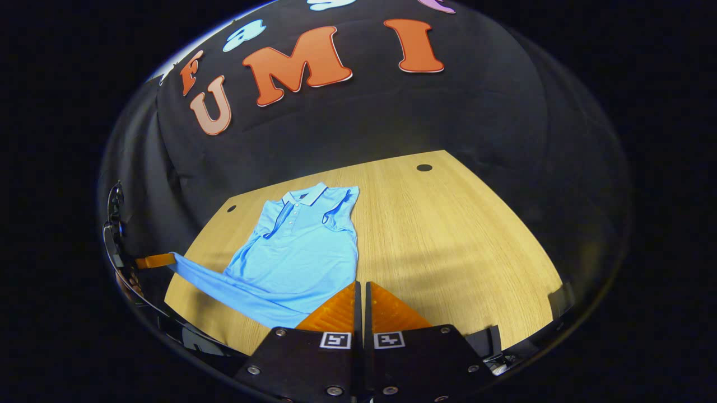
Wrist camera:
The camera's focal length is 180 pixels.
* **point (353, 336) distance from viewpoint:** 6.3 centimeters.
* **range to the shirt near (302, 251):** 36.1 centimeters.
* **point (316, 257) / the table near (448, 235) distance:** 26.2 centimeters.
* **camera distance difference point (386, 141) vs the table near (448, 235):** 29.2 centimeters.
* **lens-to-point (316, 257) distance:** 34.2 centimeters.
